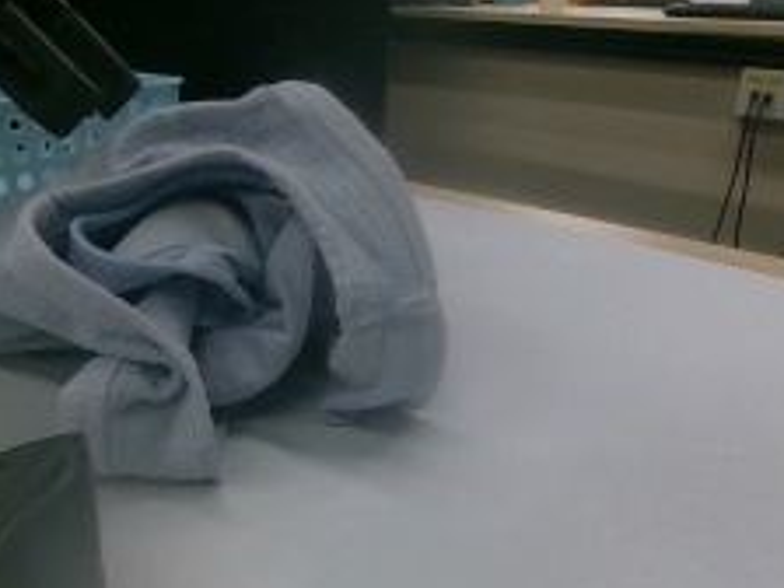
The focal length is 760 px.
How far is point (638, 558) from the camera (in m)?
0.220
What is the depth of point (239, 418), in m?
0.286
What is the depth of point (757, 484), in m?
0.251
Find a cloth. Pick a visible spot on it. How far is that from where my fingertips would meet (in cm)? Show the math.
Where the fingertips would meet: pixel (454, 453), depth ≈ 11.2 cm
Cloth: pixel (222, 243), depth ≈ 25.7 cm
Ahead = object depth - fingertip depth = 25.7 - 11.2 = 14.5 cm
Right of the fingertips ≈ -6.7 cm
Down from the fingertips ≈ -6.2 cm
Total distance = √(ahead² + right² + down²) = √(14.5² + (-6.7)² + (-6.2)²) = 17.1 cm
